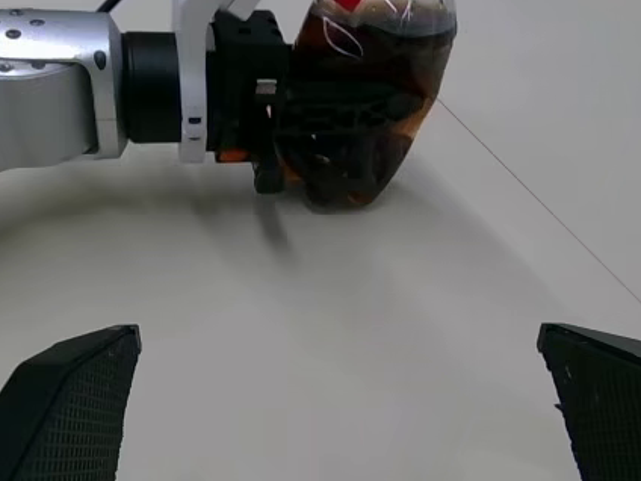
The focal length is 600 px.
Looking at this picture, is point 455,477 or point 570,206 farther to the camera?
point 570,206

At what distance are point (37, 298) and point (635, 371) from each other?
24.0cm

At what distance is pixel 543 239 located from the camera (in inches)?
13.88

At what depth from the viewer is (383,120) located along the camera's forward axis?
0.973 feet

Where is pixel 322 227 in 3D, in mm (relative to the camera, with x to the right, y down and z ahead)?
(1, -7, 320)

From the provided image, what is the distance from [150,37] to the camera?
0.263 meters

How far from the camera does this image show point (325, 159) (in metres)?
0.299

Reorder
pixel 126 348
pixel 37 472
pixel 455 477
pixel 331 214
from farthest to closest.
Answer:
pixel 331 214, pixel 455 477, pixel 126 348, pixel 37 472

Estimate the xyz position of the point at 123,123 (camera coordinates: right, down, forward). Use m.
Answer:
(-0.090, -0.054, 0.271)

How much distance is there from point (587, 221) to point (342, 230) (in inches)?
6.26

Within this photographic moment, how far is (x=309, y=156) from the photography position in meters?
0.297

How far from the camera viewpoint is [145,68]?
0.257 metres

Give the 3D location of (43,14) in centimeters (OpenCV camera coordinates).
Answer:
(-11.7, -9.5, 24.8)

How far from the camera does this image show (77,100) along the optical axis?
0.250 m

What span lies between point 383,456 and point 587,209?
0.761 ft

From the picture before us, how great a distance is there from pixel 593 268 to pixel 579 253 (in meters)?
0.012

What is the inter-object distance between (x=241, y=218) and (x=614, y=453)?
0.248 m

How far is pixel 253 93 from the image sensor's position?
10.56 inches

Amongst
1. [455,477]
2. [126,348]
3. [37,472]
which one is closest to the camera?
[37,472]

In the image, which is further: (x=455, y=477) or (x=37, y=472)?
(x=455, y=477)

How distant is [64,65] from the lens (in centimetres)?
24.0

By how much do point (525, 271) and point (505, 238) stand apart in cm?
2.5
